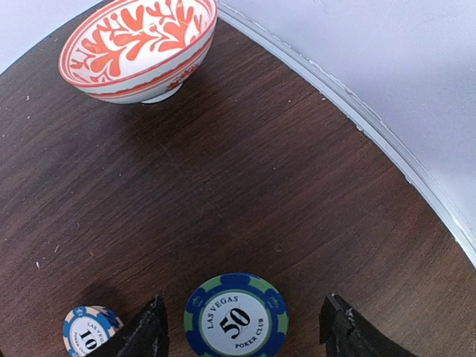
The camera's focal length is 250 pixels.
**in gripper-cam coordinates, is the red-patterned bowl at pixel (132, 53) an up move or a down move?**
Up.

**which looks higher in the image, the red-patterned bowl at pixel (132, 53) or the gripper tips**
The red-patterned bowl at pixel (132, 53).

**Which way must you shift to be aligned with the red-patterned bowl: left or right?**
Left.

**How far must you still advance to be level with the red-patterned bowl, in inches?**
5.7 inches.

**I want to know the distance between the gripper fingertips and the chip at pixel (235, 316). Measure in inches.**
0.3 inches.

